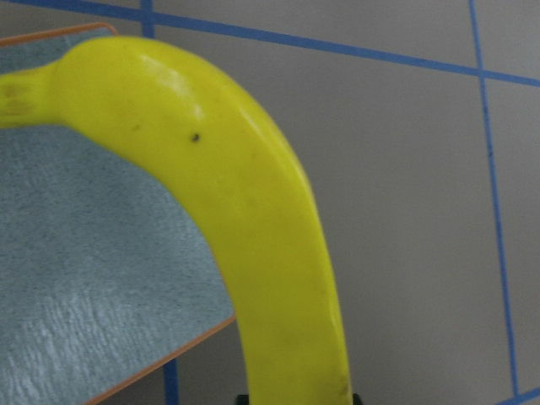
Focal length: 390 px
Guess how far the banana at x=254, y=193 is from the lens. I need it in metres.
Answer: Approximately 0.113 metres.
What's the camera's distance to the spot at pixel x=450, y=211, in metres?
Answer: Close to 0.446 metres.
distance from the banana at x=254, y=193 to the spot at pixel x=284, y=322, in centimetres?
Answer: About 4.1 centimetres apart.
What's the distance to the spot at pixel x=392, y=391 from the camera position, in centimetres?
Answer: The depth is 39.3 centimetres.
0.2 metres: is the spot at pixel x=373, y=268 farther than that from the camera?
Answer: Yes.
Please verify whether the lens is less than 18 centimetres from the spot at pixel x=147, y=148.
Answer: Yes.
